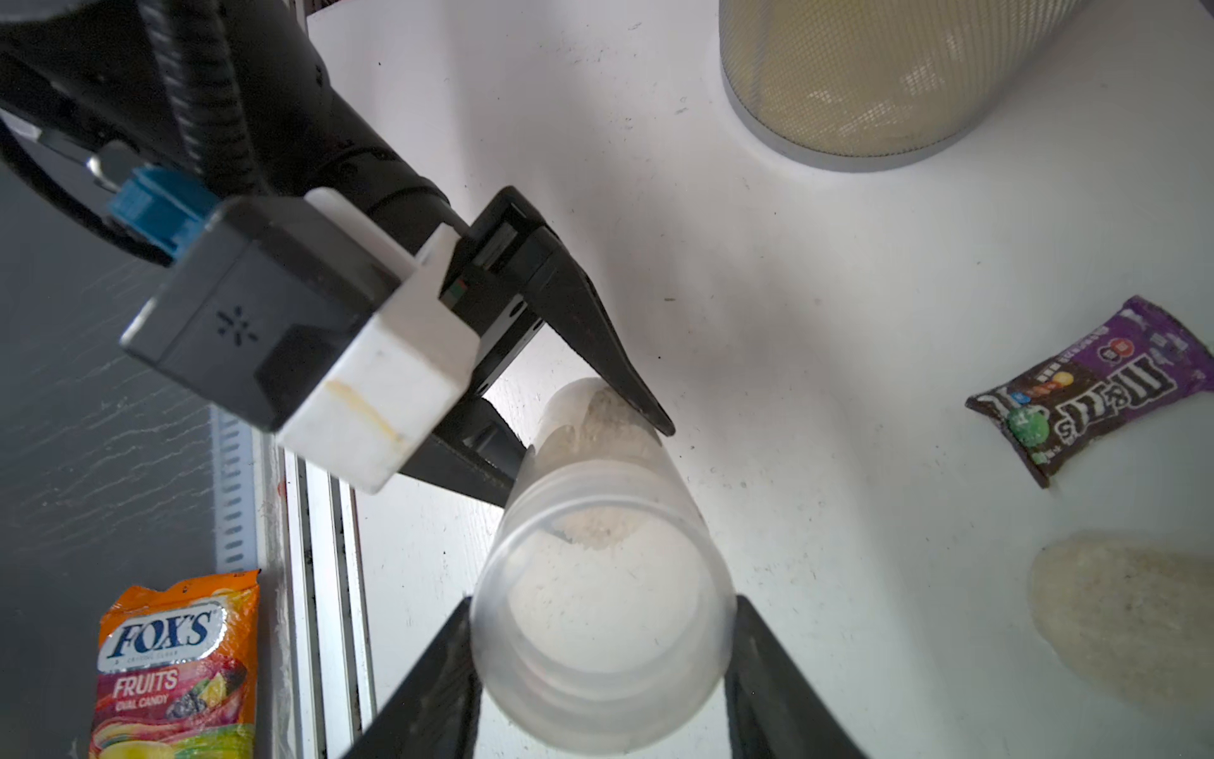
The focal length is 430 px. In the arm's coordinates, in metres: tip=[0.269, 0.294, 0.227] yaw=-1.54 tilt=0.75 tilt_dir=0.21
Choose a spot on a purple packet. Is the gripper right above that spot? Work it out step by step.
Purple packet: at (1085, 388)
Where the gripper would land: (656, 538)
Error right in the picture ≈ 0.254 m
Error up in the picture ≈ 0.084 m
Picture right, in the arm's axes = (cos(yaw), sin(yaw)) = (cos(-1.54), sin(-1.54)) = (0.031, -1.000)
Picture up, in the arm's axes = (-sin(yaw), cos(yaw)) = (1.000, 0.031)
Move = error right · picture right + error up · picture up = 0.254 · (0.031, -1.000) + 0.084 · (1.000, 0.031) = (0.092, -0.251) m
New position = tip + move = (0.269, 0.294) + (0.092, -0.251) = (0.361, 0.043) m
Distance to move = √(0.092² + (-0.251)²) = 0.267 m
Lined up (within 0.02 m)? 0.267 ≥ 0.02, so no
